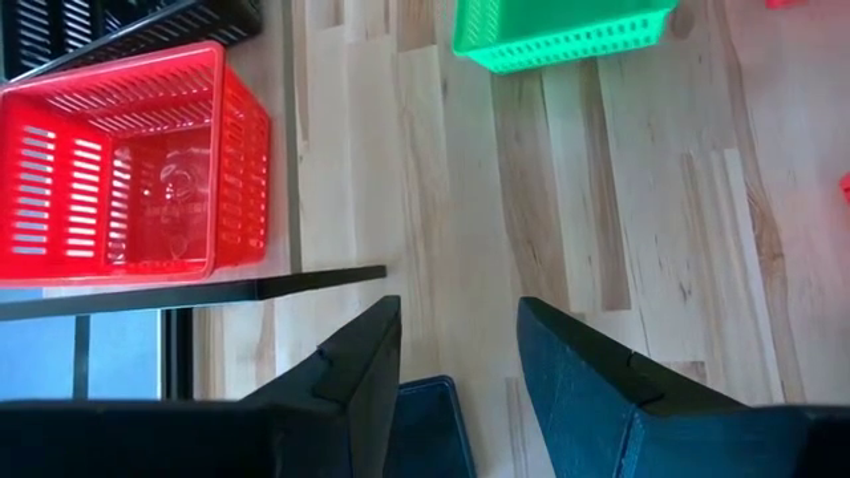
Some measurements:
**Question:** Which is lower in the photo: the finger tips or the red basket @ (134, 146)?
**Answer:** The finger tips are lower in the photo.

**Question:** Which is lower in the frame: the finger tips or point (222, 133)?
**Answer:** The finger tips are lower in the frame.

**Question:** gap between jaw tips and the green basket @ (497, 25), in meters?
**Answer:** The gap is 0.338 m.

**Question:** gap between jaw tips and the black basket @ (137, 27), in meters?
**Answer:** The gap is 0.268 m.

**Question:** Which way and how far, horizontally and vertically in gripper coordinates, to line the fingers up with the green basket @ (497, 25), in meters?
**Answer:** Shift 0.049 m to the right and 0.106 m up.

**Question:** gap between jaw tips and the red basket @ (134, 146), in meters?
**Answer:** The gap is 0.279 m.

